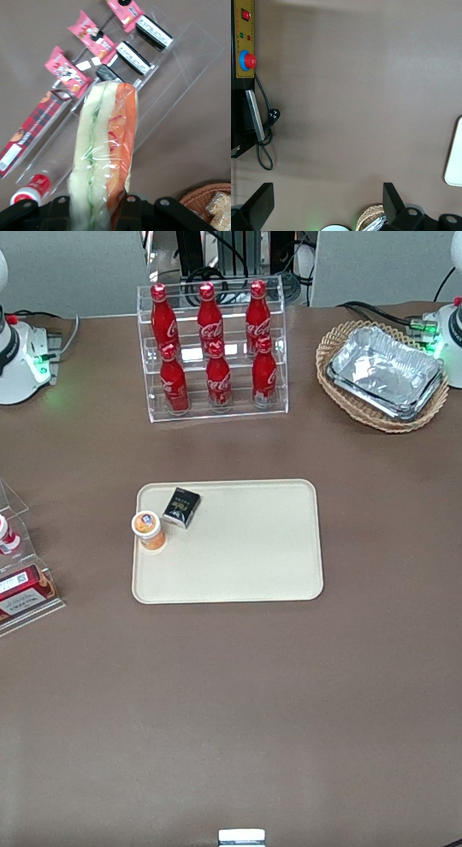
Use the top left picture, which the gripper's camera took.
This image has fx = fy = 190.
**Question:** distance from pixel column 164, row 82 to the wrapped sandwich near column 104, row 156?
**Answer:** 416mm

**Question:** distance from pixel column 78, row 67 to pixel column 79, row 157?
**Answer:** 413mm

**Question:** distance from pixel column 124, row 170 to pixel column 143, row 68?
**Answer:** 272mm

**Question:** distance from pixel column 190, row 180 to pixel column 218, row 166?
**Answer:** 87mm

**Question:** Okay, pixel column 143, row 68 versus the wrapped sandwich near column 104, row 156: which one's closer to the camera?
**Answer:** The wrapped sandwich near column 104, row 156

**Question:** Along the viewing direction, how far away is pixel column 164, row 82?
**Answer:** 510mm

**Question:** Answer this for the image: pixel column 124, row 170 closer to the camera than pixel column 78, row 67?
**Answer:** Yes

**Question:** depth check: pixel column 218, row 166 beyond pixel column 79, row 157?
**Answer:** Yes

